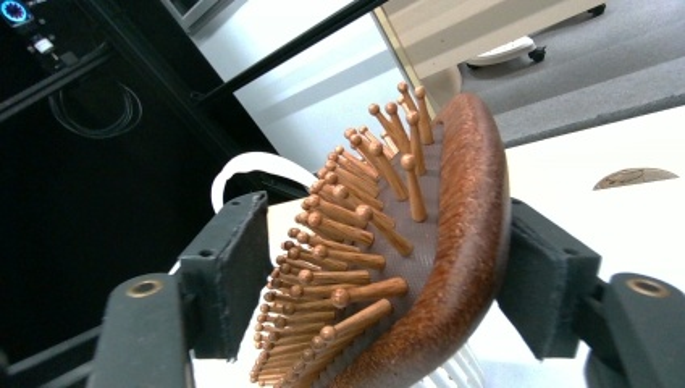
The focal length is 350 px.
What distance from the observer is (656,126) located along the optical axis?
266mm

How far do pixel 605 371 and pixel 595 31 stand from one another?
74.35 inches

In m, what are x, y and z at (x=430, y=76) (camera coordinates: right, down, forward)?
(0.360, -0.472, 1.400)

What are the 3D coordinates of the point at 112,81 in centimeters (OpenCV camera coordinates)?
(-81.9, -40.6, 124.7)

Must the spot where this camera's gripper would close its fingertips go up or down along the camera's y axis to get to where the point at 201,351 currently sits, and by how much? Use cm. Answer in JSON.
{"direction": "down", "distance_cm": 2.5}

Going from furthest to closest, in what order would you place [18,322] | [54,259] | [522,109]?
[522,109] → [54,259] → [18,322]

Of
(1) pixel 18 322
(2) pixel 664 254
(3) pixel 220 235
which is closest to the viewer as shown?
(3) pixel 220 235

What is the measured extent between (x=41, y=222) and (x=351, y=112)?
1.12m

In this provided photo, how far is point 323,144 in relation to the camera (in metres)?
1.60

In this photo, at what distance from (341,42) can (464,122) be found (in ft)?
4.32

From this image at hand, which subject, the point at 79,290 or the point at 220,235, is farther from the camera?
the point at 79,290

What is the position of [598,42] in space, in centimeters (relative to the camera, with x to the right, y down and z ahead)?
(104.0, -61.3, 140.1)

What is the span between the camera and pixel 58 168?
1.12m

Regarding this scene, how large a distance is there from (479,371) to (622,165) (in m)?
0.20

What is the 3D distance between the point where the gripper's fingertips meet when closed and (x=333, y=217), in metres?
0.03

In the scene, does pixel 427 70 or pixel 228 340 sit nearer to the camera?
pixel 228 340

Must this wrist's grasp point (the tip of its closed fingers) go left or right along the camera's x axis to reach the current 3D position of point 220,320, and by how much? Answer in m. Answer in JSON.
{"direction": "left", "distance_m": 0.033}

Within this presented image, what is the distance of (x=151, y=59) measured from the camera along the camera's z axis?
1.24 metres

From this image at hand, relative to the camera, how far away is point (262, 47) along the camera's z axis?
1.38 meters

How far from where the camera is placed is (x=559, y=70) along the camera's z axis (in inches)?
55.49

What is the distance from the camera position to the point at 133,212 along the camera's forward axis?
1.28 m

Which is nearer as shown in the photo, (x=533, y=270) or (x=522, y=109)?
(x=533, y=270)

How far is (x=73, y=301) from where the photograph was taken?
1108 mm

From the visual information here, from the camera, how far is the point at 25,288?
40.25 inches

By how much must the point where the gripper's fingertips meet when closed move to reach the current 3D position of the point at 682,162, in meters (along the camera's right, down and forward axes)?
(0.221, -0.030, 0.122)

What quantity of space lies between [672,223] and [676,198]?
1.9 centimetres

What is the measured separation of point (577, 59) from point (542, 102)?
11.13 inches
